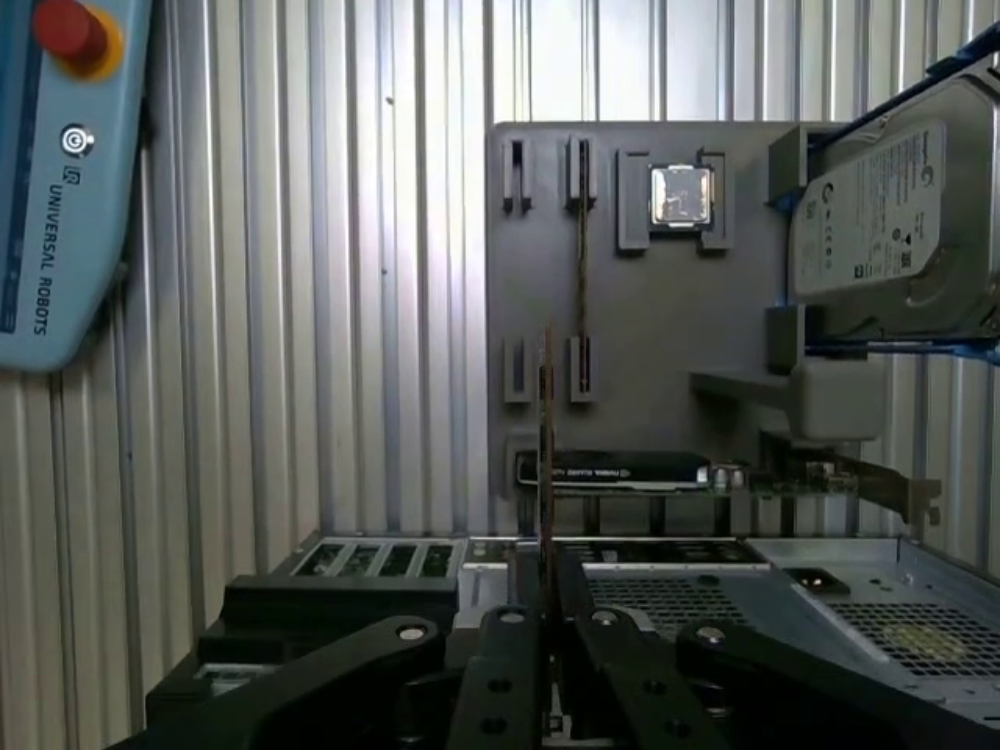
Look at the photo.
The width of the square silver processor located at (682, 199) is three centimetres.
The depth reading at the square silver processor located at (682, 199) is thirty-four centimetres.
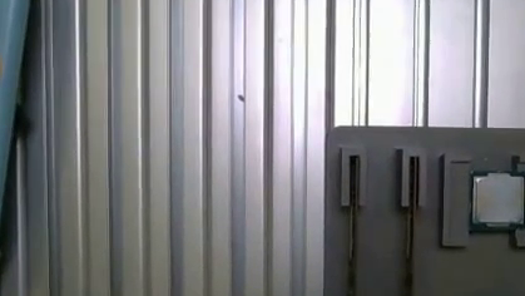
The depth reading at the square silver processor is thirty-one centimetres.
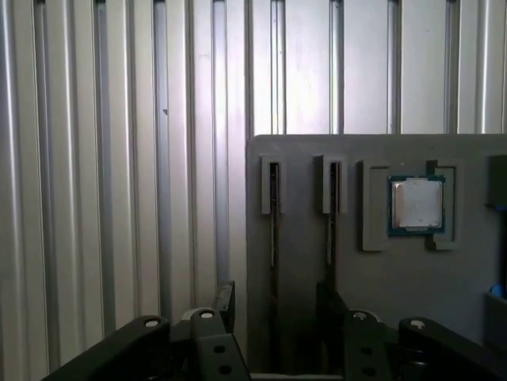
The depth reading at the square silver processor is twenty centimetres.
